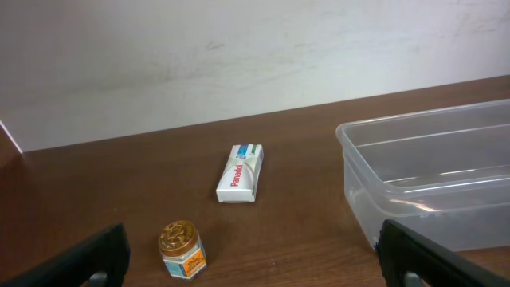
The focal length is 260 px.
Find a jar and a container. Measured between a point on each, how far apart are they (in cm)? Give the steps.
Jar: at (181, 248), depth ~ 24.8 cm
Container: at (427, 158), depth ~ 34.1 cm
Offset across the image ~ 31.1 cm
Depth offset = 34.1 - 24.8 = 9.3 cm
Distance = sqrt(offset across the image**2 + depth offset**2) = sqrt(31.1**2 + 9.3**2) = 32.5 cm
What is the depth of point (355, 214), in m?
0.314
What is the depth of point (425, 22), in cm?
55.5
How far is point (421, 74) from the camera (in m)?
0.610
